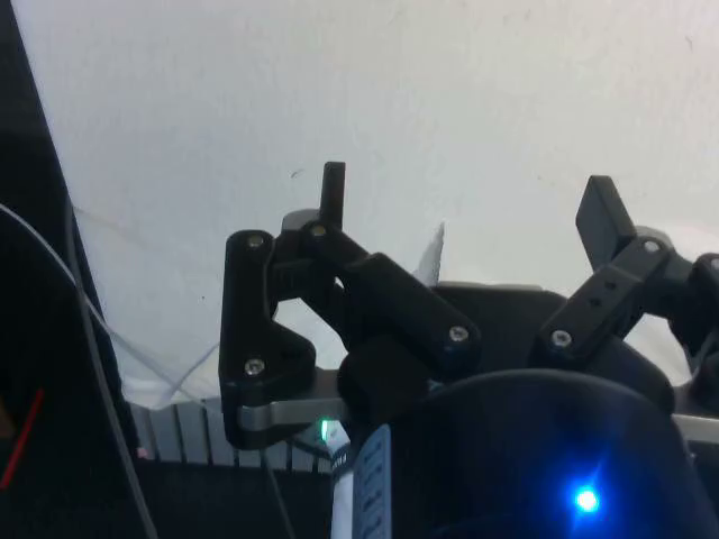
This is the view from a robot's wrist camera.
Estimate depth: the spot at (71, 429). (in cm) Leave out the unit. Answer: 113.6
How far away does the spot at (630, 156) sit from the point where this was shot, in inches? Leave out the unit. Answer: 24.2
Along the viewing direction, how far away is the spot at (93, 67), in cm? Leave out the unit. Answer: 57.8
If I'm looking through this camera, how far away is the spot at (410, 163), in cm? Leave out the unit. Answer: 63.1
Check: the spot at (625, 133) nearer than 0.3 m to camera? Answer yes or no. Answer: no
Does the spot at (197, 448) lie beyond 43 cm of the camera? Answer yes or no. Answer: yes
